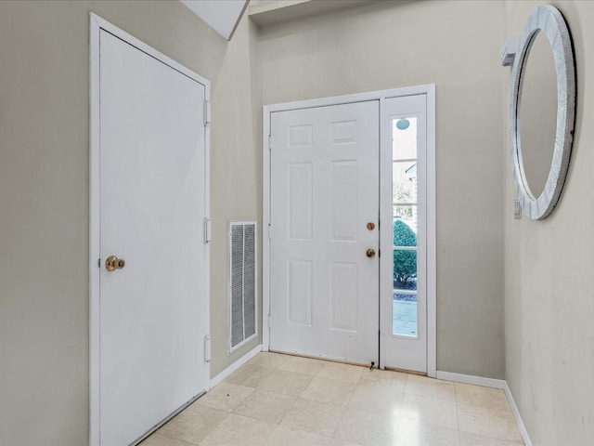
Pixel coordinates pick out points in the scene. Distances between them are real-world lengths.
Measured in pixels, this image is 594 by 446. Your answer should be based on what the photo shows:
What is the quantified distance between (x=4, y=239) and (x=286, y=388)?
1.83 metres

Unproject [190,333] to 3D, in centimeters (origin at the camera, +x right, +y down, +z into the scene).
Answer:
(-67, 69, 221)

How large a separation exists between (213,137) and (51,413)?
5.69 feet

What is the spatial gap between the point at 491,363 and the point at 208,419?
191cm

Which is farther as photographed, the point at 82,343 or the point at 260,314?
the point at 260,314

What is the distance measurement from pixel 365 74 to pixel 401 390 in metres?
2.35

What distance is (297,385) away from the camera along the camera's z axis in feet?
7.98

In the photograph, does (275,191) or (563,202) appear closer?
(563,202)

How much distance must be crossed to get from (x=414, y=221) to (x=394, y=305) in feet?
2.15

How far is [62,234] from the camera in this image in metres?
1.45

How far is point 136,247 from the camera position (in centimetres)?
180

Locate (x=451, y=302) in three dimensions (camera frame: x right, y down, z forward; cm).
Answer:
(111, 57, 252)

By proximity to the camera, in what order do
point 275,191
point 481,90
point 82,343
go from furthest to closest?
1. point 275,191
2. point 481,90
3. point 82,343

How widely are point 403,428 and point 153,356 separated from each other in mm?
1433

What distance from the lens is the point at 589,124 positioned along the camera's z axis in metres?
1.08

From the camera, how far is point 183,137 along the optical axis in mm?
2119

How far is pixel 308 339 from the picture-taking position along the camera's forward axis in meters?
2.95

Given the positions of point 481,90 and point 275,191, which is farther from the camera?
point 275,191

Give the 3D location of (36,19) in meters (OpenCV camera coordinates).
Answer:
(-1.00, -0.78, 1.35)

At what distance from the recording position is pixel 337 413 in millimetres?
2086

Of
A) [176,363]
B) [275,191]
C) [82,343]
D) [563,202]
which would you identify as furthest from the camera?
[275,191]

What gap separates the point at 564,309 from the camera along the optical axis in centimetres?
127

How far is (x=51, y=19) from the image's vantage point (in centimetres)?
140
